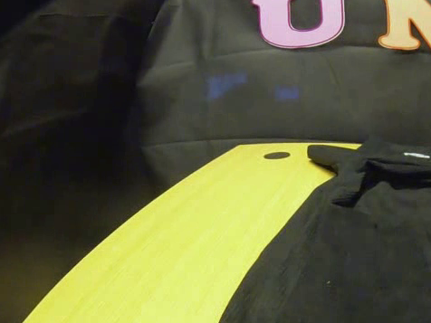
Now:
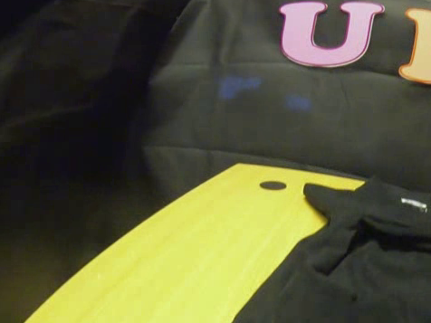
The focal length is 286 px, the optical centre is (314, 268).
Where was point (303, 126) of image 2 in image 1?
[296, 104]
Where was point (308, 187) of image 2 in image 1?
[312, 148]
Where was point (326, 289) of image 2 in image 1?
[349, 216]
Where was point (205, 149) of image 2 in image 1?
[203, 140]
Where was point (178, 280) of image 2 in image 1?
[198, 233]
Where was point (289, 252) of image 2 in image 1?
[303, 201]
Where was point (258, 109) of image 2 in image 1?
[249, 95]
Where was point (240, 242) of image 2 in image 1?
[254, 198]
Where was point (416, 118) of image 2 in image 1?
[404, 82]
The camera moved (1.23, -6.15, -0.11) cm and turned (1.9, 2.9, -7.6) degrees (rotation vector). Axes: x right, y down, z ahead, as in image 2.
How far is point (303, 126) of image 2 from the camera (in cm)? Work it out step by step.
Same point in image 1: (296, 104)
Lens distortion: too large to triangulate
Depth by eye ~ 68.5 cm
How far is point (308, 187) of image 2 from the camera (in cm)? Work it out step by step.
Same point in image 1: (312, 148)
Lens distortion: too large to triangulate
Depth by eye ~ 47.1 cm
